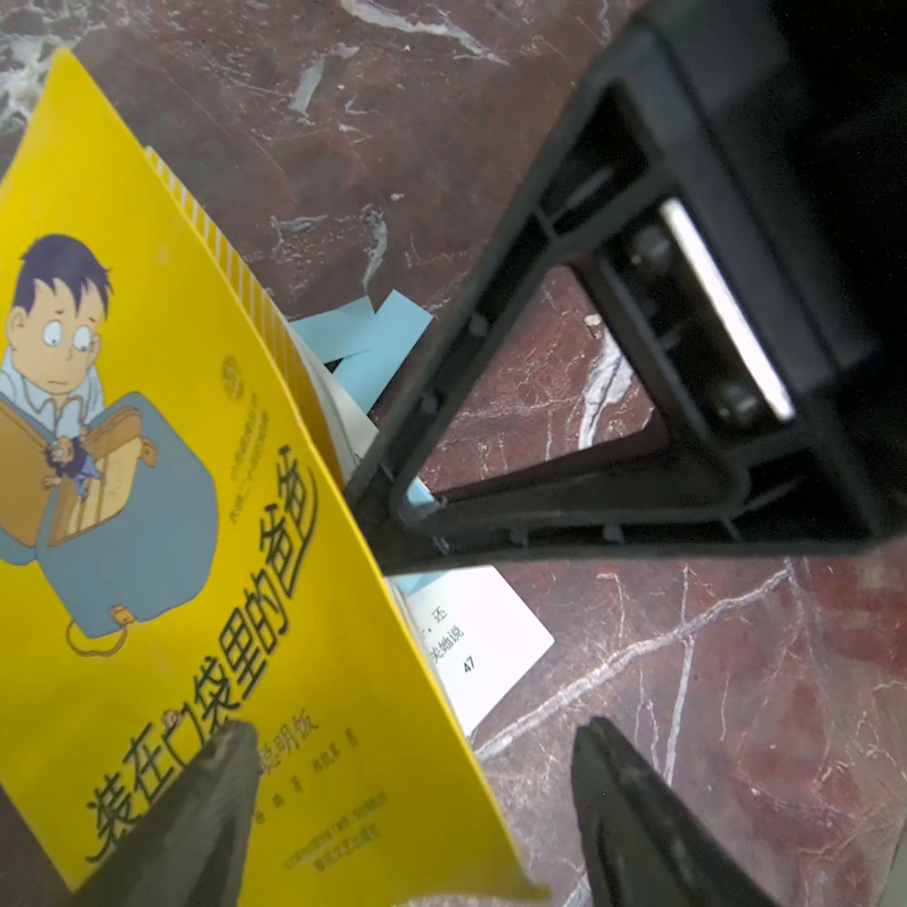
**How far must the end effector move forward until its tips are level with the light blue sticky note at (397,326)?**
~5.7 in

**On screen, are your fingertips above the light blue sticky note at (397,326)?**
no

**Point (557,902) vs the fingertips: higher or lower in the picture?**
lower

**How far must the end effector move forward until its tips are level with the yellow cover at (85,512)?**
~2.4 in

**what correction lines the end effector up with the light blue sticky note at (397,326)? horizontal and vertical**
left 0.3 in, then up 1.5 in

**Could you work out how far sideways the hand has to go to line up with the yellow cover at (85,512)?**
left 3.7 in

